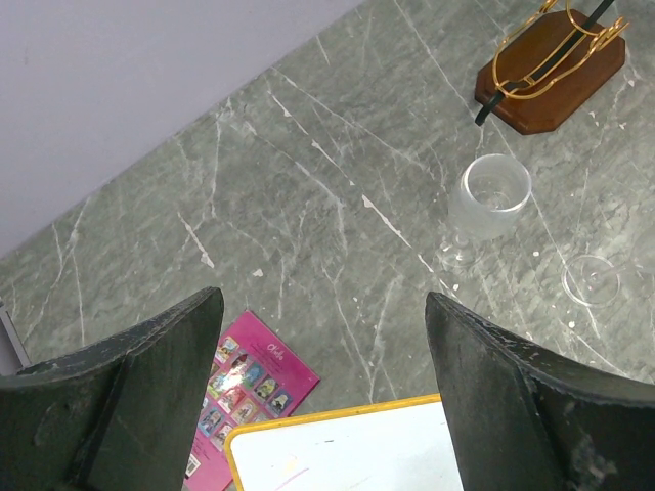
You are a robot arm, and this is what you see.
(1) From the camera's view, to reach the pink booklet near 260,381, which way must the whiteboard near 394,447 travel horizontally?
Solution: left
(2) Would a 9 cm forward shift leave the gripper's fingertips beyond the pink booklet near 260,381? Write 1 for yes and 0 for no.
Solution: 0
